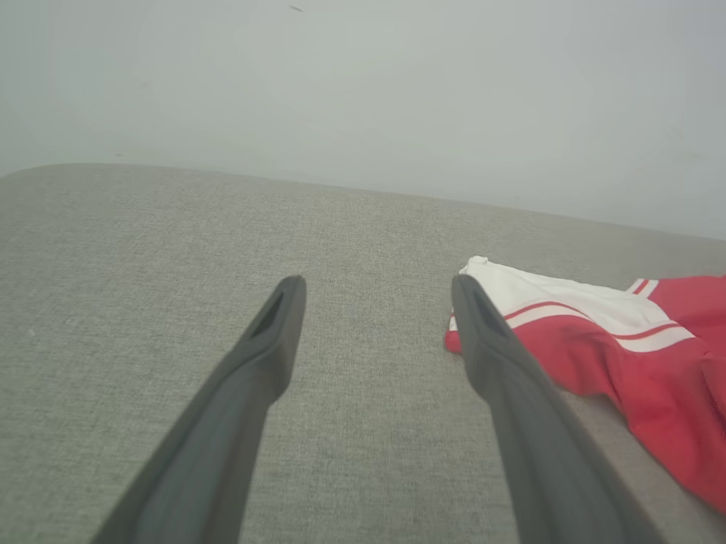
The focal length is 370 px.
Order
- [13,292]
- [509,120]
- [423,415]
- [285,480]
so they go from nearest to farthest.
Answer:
1. [285,480]
2. [423,415]
3. [13,292]
4. [509,120]

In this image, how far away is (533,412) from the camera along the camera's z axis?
0.06m

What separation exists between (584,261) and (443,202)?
157 millimetres

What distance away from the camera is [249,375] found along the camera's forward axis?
0.244ft

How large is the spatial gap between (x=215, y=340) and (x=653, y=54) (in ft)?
2.11

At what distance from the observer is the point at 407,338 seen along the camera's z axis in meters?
0.23

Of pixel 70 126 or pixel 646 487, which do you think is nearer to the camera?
pixel 646 487

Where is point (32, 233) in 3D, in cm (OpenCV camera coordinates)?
(-24.8, -2.9, 28.7)

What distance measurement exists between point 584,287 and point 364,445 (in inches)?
8.24

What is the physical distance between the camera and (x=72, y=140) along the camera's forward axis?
0.56 metres

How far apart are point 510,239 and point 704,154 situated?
0.48 metres

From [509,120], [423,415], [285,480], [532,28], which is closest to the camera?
[285,480]

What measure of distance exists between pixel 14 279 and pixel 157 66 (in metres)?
0.38

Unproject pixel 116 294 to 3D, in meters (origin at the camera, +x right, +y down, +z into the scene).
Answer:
(-0.154, 0.014, 0.242)

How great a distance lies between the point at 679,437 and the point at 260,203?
14.20 inches

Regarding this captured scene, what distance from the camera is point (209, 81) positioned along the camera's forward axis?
1.664ft

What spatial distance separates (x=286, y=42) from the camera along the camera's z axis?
1.565 ft

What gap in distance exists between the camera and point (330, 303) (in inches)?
9.91

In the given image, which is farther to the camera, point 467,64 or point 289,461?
point 467,64

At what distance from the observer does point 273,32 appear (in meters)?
0.47

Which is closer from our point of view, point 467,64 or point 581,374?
point 581,374

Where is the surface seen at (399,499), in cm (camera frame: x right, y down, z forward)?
(1.6, 10.1, 16.4)

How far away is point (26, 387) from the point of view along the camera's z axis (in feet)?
0.62
